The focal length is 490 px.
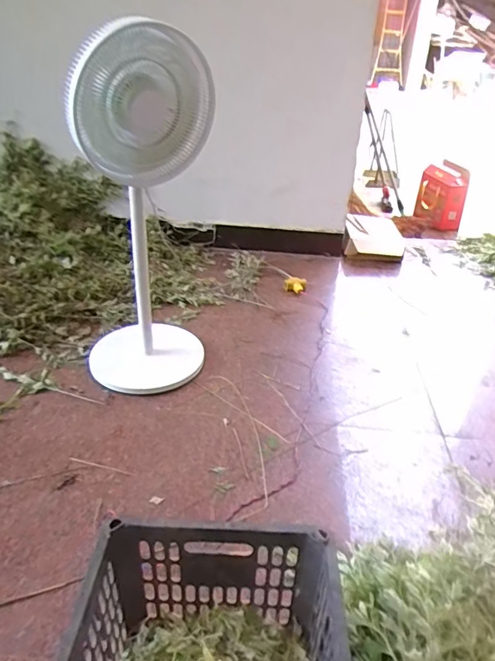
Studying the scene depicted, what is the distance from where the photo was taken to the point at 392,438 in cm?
125.5

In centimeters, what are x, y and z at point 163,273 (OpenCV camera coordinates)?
(-32.3, -21.9, 186.0)

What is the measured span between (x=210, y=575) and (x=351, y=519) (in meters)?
0.408

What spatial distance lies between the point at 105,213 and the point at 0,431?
49.98 inches

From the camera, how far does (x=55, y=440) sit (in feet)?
3.861

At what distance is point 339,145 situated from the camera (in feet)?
6.751

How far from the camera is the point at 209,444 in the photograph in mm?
1208

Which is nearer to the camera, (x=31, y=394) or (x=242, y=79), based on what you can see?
(x=31, y=394)

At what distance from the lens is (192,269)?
1.992 meters

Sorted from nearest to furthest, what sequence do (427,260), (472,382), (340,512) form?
(340,512) < (472,382) < (427,260)

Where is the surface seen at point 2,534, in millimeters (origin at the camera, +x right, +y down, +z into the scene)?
(-480, 401, 952)

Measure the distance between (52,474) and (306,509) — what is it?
57.0 centimetres

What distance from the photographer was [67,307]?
5.243 ft

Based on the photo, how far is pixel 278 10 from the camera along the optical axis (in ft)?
6.365

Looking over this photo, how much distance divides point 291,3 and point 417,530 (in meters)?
1.952

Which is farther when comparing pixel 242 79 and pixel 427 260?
pixel 427 260

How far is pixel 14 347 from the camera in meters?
1.423

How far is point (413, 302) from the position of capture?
1916 mm

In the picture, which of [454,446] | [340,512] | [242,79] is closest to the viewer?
[340,512]

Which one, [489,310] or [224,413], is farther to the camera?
[489,310]

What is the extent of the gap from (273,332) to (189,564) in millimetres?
992

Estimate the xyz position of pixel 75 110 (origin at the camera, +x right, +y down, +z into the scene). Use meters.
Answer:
(-0.350, -0.446, 0.988)

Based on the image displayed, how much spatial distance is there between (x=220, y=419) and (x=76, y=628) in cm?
71.9
